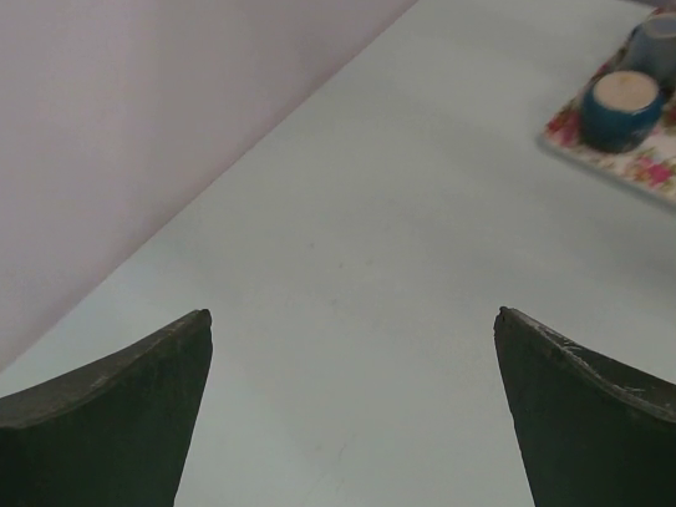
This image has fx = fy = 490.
Less than 4.3 cm from the camera: is that where the spot at pixel (118, 394) is?
No
Less than 30 cm from the camera: is that where the spot at pixel (279, 168) is?
No
Less than 30 cm from the camera: is that where the spot at pixel (19, 171) is?
No
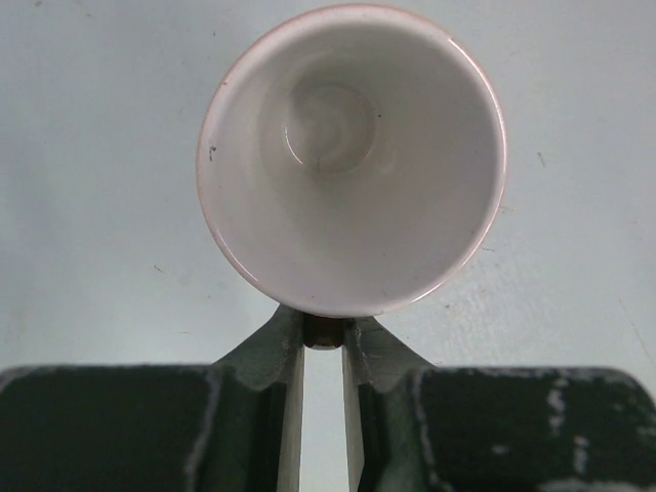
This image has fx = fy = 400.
Less than 20 cm from the camera: is that where the spot at pixel (383, 73) is?
Yes
Less than 20 cm from the camera: is that where the spot at pixel (503, 206) is?
No
Less than 20 cm from the camera: is that where the spot at pixel (357, 206) is?
Yes
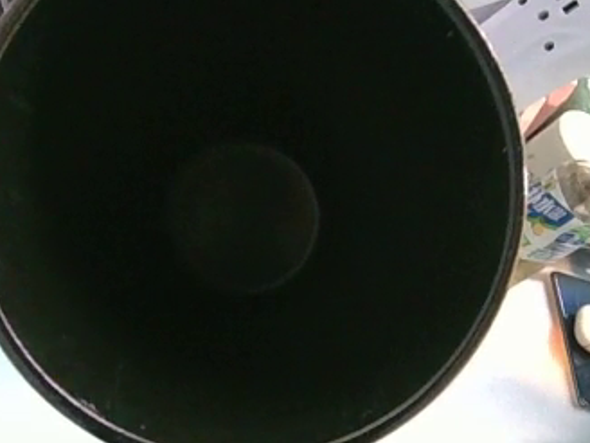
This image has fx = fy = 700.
Less than 23 cm from the camera: is that where the spot at pixel (339, 218) is?
Yes
Less than 19 cm from the camera: is that where the spot at pixel (205, 116) is?
Yes
Less than 20 cm from the camera: is that where the spot at pixel (389, 379) is?
Yes
